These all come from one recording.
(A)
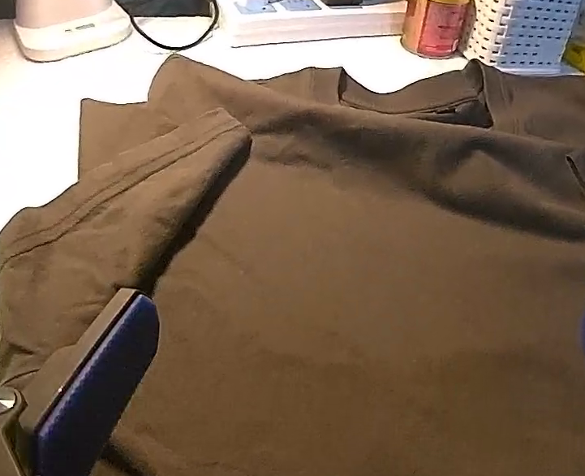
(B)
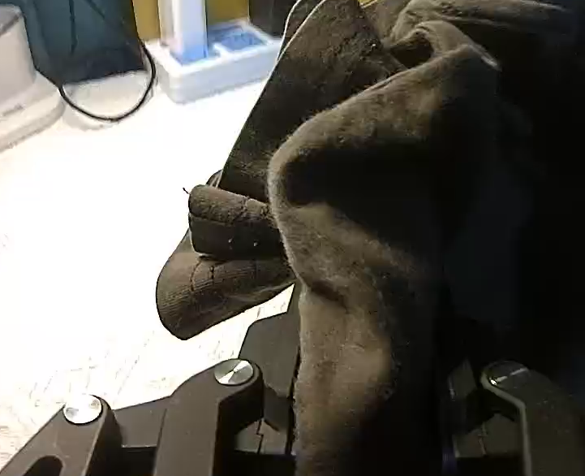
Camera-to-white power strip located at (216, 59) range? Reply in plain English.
The white power strip located at (216, 59) sits 0.360 m from the camera.
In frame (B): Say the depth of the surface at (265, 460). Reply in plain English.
Measured from the camera, the surface at (265, 460) is 0.073 m away.
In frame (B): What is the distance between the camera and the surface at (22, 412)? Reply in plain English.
Measured from the camera, the surface at (22, 412) is 0.189 m away.
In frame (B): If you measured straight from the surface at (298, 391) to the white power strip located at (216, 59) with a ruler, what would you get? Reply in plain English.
The distance separating the surface at (298, 391) and the white power strip located at (216, 59) is roughly 0.327 m.
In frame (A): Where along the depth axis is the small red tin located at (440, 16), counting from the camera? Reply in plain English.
From the lens, the small red tin located at (440, 16) is about 0.385 m away.
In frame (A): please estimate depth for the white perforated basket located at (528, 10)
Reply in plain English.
The camera sees the white perforated basket located at (528, 10) at a depth of 0.356 m.
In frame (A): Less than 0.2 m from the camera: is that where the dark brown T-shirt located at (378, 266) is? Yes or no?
No
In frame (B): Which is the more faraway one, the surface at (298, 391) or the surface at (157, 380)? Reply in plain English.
Given the surface at (298, 391) and the surface at (157, 380), the farther one from the lens is the surface at (157, 380).
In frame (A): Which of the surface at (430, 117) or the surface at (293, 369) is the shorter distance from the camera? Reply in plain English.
Depth-wise, of the surface at (430, 117) and the surface at (293, 369), the nearer is the surface at (293, 369).
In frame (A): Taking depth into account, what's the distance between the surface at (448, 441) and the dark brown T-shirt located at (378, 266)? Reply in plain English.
The vector from the surface at (448, 441) to the dark brown T-shirt located at (378, 266) has a length of 0.095 m.
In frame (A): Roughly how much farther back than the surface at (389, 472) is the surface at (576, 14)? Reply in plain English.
The surface at (576, 14) is farther from the camera than the surface at (389, 472) by 0.191 m.
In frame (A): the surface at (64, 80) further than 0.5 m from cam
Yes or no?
No
